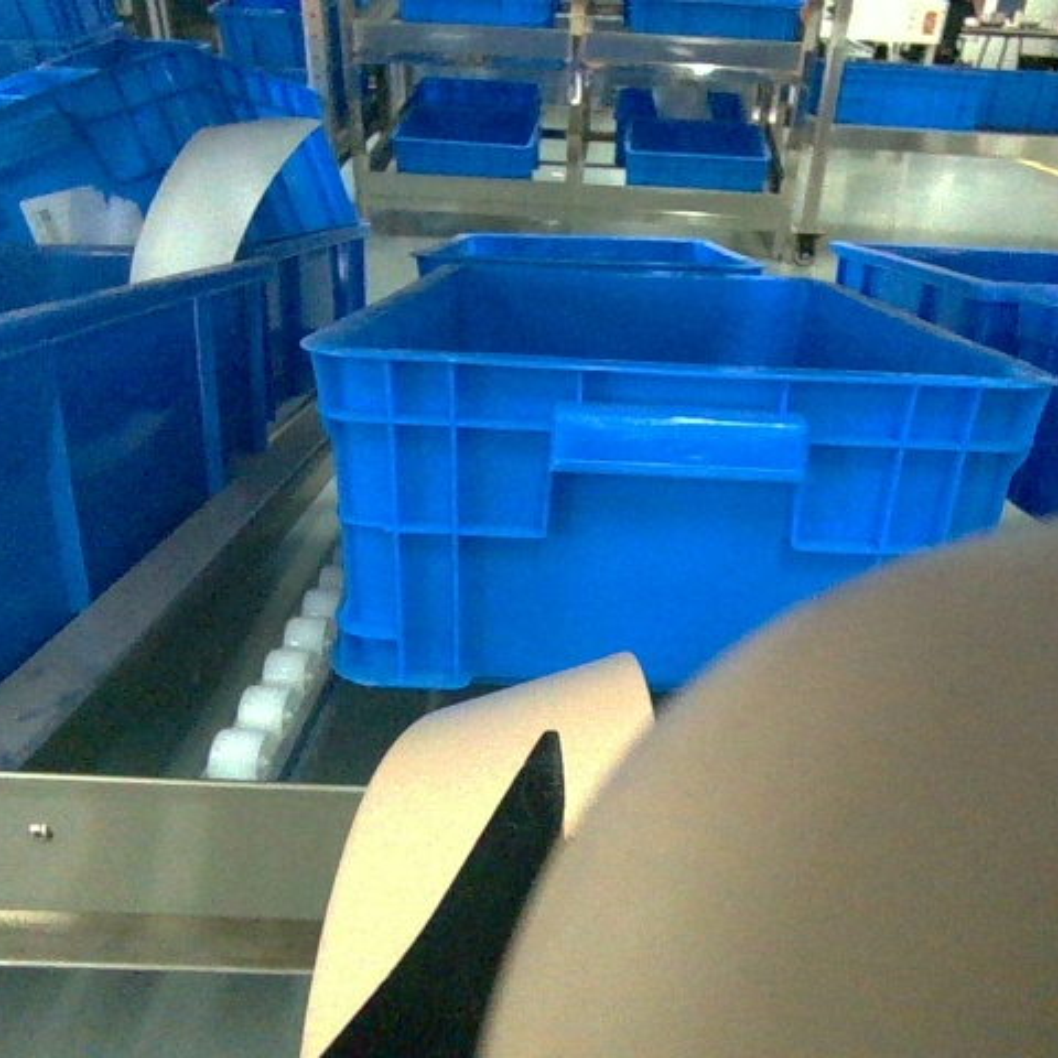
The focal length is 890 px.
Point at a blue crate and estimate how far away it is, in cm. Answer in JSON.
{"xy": [616, 461], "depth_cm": 35.5}
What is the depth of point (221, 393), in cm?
62.6
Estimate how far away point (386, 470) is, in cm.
37.2
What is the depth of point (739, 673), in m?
0.070
